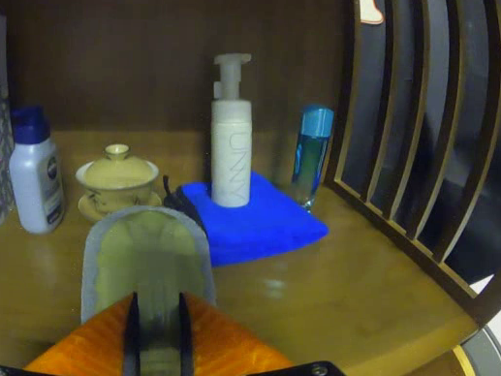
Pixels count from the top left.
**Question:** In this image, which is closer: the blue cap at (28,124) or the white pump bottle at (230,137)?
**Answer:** the blue cap

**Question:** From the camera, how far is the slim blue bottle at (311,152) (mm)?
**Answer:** 339 millimeters

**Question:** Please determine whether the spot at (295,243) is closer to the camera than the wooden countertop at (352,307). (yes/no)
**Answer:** no

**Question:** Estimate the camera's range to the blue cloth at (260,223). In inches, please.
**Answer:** 11.9 inches

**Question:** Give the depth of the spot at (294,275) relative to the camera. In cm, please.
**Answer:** 26.9 centimeters

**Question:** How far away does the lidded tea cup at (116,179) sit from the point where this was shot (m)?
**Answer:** 0.263 meters

